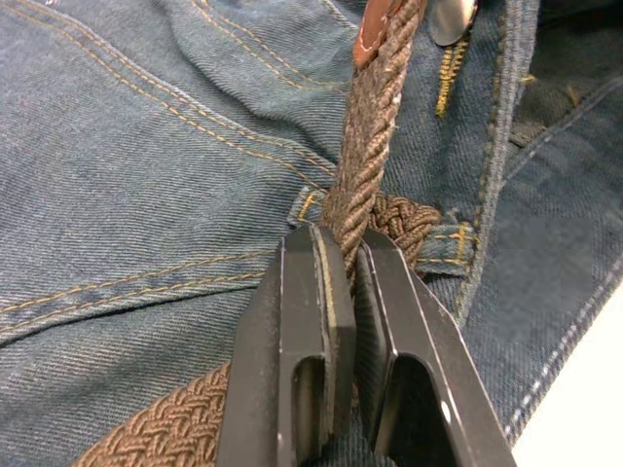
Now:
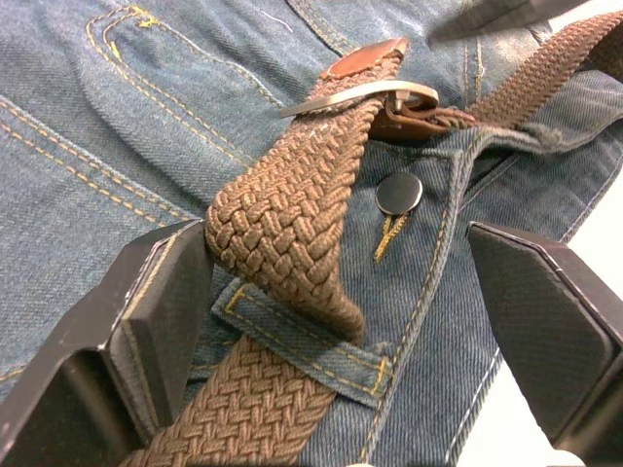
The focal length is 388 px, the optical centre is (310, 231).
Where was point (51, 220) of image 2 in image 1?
[149, 147]
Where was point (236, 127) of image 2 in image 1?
[307, 59]
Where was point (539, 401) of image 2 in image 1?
on the gripper
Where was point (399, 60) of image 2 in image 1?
out of view
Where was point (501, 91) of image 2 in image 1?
out of view
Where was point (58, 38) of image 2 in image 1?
out of view
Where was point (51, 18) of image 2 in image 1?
out of view
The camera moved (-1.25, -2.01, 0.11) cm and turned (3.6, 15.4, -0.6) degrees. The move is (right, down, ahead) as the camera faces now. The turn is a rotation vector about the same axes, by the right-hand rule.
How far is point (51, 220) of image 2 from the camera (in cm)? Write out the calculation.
Match in image 1: (149, 147)
Lens distortion: small
With the camera's turn undone = (149, 147) rotated by (-3.6, -15.4, 0.6) degrees = (12, 158)
Shift in y = 158 − 220 = -62 px
Pixels from centre = 158 − 231 = -73 px
Depth = (focal length × move down − pixels from centre × move ahead) / shift = (388 × (-2.01) − (-73) × 0.11) / (-62) = (-779.88 − (-8.03)) / (-62) = -771.85 / (-62) = 12.4 cm
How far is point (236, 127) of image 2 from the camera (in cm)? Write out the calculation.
Match in image 1: (307, 59)
Lens distortion: small
With the camera's turn undone = (307, 59) rotated by (-3.6, -15.4, 0.6) degrees = (203, 81)
Shift in y = 81 − 127 = -46 px
Pixels from centre = 81 − 231 = -150 px
Depth = (focal length × move down − pixels from centre × move ahead) / shift = (388 × (-2.01) − (-150) × 0.11) / (-46) = (-779.88 − (-16.5)) / (-46) = -763.38 / (-46) = 16.6 cm
